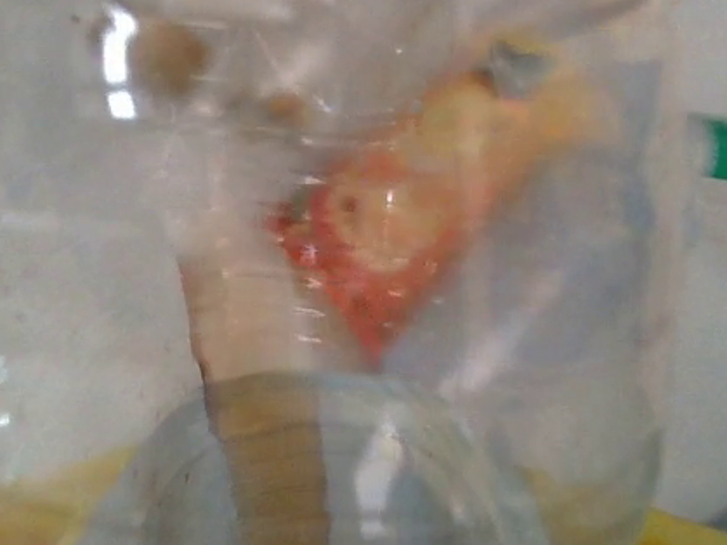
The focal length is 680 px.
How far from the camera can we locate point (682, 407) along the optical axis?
31.7 cm

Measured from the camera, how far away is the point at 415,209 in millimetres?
218

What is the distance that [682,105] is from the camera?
329 millimetres

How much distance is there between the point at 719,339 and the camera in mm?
326

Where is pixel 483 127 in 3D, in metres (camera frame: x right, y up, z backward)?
(0.040, 0.049, -0.230)

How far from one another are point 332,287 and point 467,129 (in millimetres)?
71

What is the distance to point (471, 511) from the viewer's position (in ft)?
0.257

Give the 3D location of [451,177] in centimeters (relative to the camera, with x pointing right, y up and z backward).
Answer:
(2.8, 3.1, -22.4)

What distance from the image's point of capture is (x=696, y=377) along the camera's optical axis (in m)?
0.321

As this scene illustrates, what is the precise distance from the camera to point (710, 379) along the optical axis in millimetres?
323

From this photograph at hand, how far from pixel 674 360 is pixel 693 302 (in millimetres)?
28

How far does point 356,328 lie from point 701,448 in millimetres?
193

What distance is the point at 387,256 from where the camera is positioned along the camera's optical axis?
0.213 m
